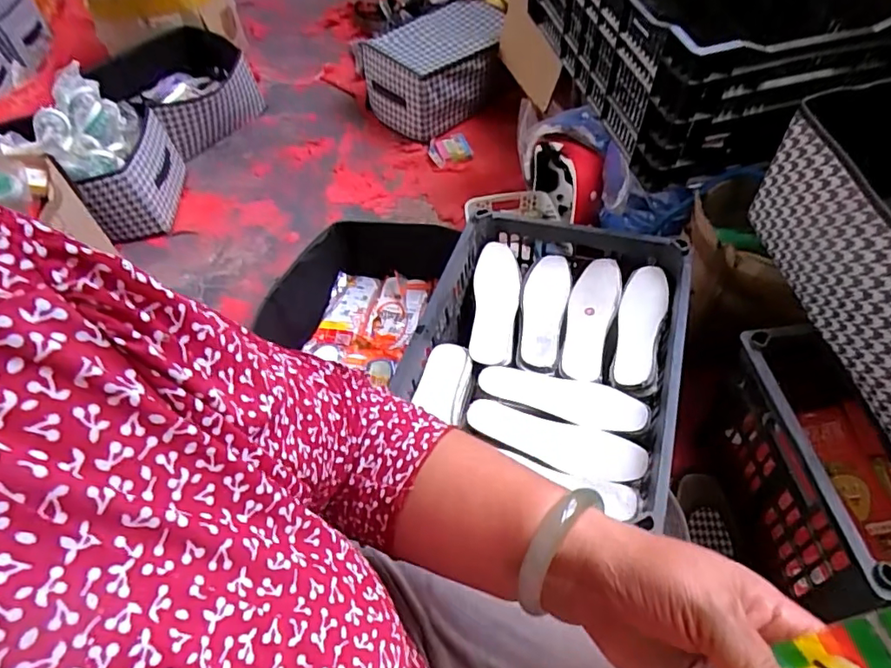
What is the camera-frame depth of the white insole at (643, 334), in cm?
79.6
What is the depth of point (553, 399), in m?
0.731
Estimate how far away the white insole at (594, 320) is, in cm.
81.6
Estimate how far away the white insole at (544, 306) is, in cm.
83.4
